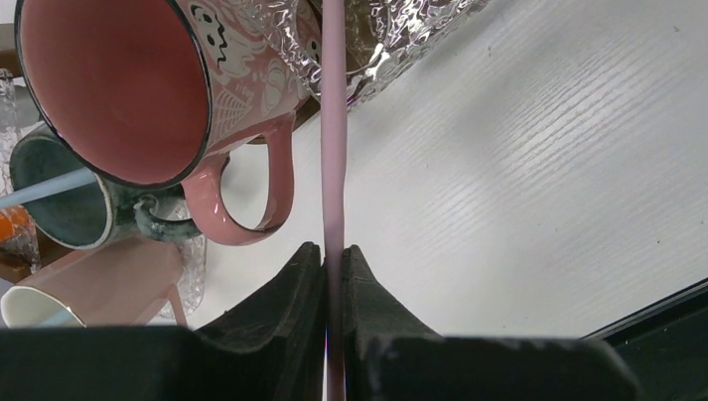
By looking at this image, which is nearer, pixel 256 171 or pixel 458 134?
pixel 458 134

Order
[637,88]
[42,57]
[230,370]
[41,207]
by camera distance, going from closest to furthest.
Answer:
1. [230,370]
2. [42,57]
3. [637,88]
4. [41,207]

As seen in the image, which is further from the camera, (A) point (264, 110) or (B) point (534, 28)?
(B) point (534, 28)

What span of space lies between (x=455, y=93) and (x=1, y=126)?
309mm

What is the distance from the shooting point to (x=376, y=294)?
9.7 centimetres

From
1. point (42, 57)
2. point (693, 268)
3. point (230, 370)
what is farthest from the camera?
point (693, 268)

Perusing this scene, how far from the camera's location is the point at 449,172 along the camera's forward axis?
28.5 cm

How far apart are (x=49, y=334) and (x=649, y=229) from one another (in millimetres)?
308

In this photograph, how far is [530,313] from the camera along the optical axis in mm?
311

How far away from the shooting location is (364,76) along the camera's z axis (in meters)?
0.170

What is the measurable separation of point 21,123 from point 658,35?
1.342ft

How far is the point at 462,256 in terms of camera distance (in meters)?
0.308

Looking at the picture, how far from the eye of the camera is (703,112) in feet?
0.756

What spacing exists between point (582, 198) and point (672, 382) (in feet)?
0.505

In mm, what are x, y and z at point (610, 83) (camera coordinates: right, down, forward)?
(141, -64, 237)

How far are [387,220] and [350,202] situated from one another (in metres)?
0.030

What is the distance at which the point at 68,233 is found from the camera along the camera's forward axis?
28.9 centimetres

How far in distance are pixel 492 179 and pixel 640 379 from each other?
0.602ft

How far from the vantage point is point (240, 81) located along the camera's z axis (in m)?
0.162

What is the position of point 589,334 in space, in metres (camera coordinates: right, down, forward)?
(0.167, 0.095, 0.304)

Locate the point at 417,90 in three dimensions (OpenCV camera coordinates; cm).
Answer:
(3.9, -6.8, 26.9)

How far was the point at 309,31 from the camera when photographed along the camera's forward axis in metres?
0.172

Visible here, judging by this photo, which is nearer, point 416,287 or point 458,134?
point 458,134
